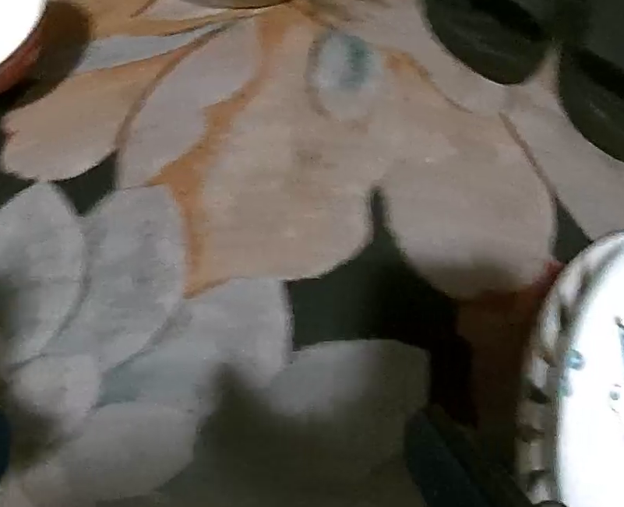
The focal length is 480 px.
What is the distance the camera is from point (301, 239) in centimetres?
24.4

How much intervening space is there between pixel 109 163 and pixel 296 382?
159mm

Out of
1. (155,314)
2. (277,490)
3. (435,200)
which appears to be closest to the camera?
(277,490)

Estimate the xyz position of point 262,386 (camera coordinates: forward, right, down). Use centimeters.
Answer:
(22.0, -2.2, 6.3)

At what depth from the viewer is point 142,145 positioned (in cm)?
25.6

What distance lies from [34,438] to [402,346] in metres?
0.19

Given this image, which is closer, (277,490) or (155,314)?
(277,490)

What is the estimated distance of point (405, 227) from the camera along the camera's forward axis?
0.25m

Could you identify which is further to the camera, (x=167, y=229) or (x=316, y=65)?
(x=316, y=65)

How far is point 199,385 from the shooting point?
8.57 inches

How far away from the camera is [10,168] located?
0.809 feet

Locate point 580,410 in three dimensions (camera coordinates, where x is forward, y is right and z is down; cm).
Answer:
(20.0, 13.6, 7.1)

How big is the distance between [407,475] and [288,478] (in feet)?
0.19

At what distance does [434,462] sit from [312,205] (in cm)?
17.2

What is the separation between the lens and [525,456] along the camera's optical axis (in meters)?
0.19

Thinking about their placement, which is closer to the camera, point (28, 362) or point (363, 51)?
point (28, 362)

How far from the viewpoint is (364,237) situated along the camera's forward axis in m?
0.25

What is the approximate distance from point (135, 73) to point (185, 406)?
0.20 m

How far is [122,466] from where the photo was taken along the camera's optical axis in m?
0.20

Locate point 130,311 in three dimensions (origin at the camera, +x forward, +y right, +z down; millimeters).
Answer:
(226, -90, 29)

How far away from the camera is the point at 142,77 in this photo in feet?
0.89

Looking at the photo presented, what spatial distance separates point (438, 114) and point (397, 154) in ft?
0.14

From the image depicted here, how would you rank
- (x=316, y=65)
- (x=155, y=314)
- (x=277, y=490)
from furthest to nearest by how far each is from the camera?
1. (x=316, y=65)
2. (x=155, y=314)
3. (x=277, y=490)
